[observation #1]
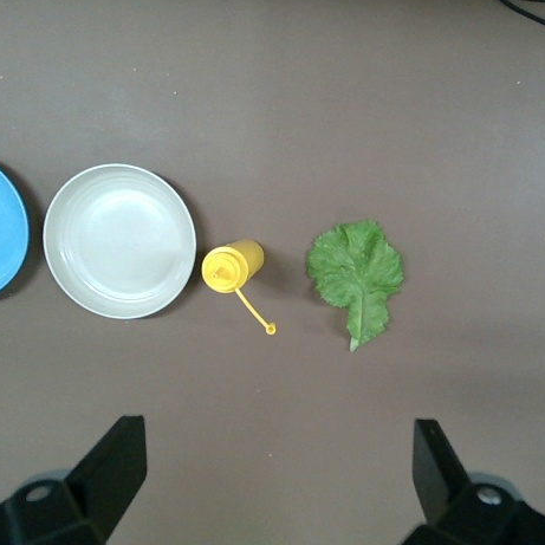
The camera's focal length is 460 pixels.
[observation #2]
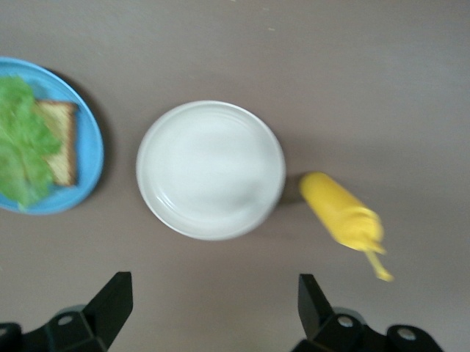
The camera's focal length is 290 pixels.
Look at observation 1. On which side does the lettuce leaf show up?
right

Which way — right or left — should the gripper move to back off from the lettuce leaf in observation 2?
right

